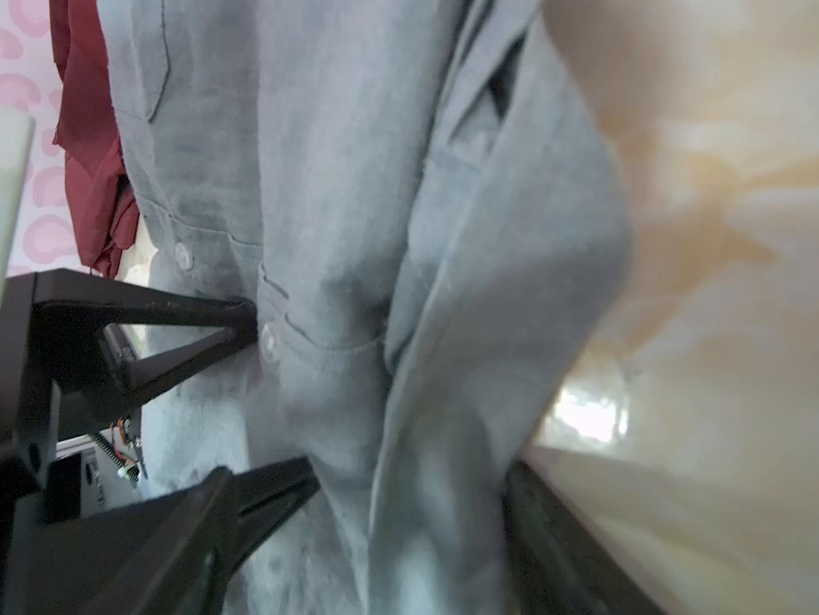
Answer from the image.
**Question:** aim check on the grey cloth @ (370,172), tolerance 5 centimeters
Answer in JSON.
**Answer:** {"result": false}

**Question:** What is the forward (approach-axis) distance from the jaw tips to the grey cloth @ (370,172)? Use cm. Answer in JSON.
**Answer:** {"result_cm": 1.4}

